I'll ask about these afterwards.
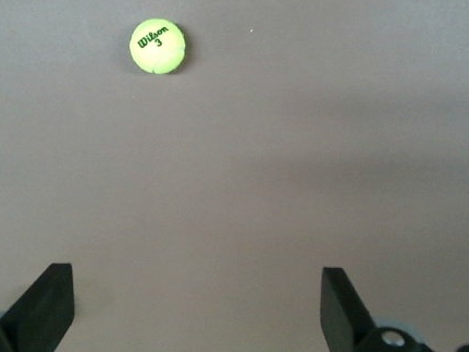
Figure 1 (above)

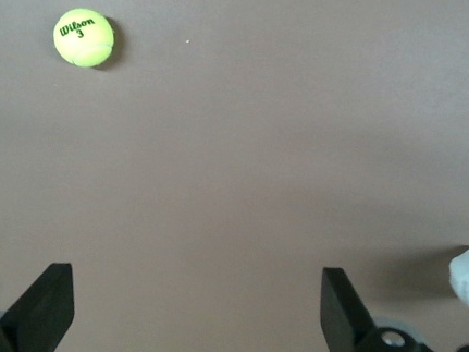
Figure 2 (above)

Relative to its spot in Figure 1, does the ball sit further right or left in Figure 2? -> left
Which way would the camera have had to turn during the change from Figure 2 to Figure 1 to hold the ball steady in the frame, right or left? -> right
